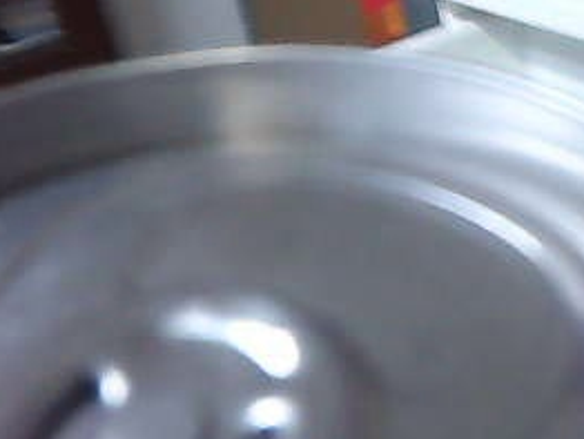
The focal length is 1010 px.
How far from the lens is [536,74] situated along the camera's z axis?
0.549 meters

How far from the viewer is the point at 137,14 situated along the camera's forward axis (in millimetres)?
2218

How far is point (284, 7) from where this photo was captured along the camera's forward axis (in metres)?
1.932

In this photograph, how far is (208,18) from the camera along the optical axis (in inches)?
81.50
